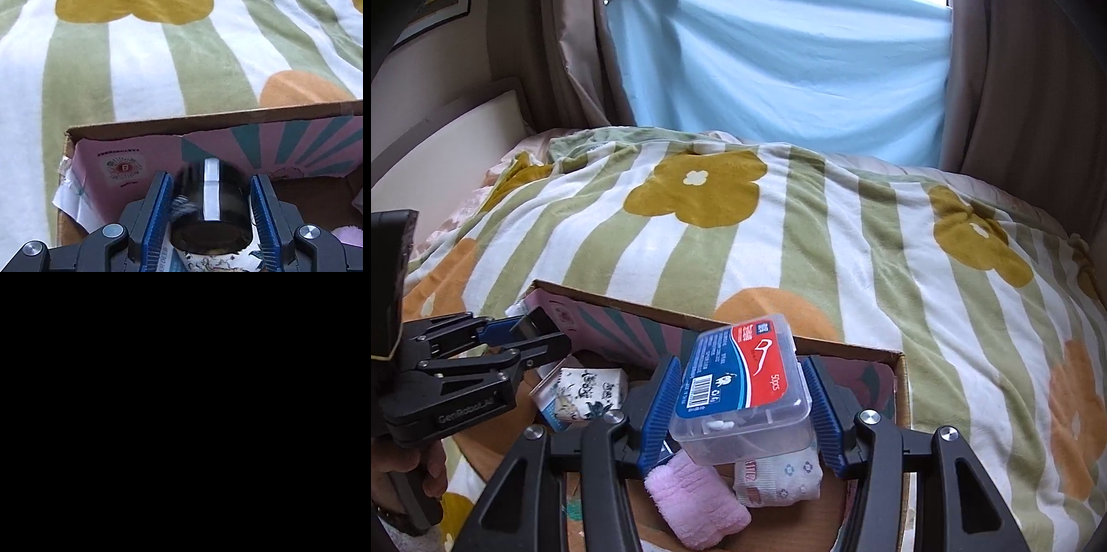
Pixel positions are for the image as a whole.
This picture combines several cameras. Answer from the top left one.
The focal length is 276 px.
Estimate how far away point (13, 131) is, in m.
0.198
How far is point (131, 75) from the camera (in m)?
0.265
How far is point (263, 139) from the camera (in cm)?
17.5
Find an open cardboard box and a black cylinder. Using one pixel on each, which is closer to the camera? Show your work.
Open cardboard box: pixel (212, 123), depth ≈ 15.4 cm
Black cylinder: pixel (212, 199), depth ≈ 9.7 cm
Compare the depths: 9.7 < 15.4
Closer to the camera: black cylinder
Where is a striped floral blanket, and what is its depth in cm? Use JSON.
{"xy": [145, 38], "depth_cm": 30.9}
